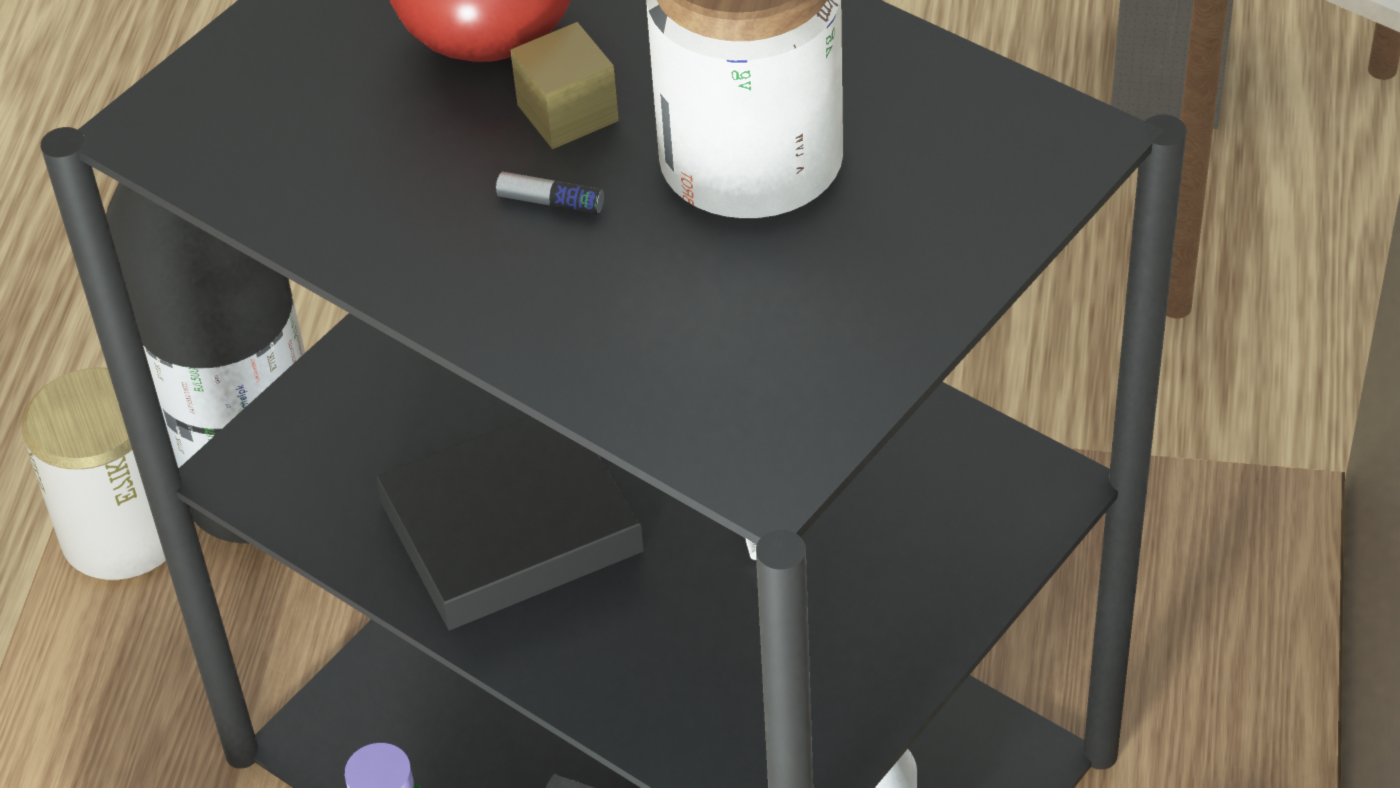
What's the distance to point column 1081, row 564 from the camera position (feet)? 5.5ft
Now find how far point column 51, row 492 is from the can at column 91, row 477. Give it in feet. 0.1ft
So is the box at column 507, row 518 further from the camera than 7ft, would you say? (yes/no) No
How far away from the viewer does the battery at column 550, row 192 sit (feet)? 3.9ft
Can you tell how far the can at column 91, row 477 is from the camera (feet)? 5.3ft
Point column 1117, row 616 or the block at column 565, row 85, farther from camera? Point column 1117, row 616
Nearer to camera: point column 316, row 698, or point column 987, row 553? Point column 987, row 553
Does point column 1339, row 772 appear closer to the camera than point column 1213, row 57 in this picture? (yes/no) Yes
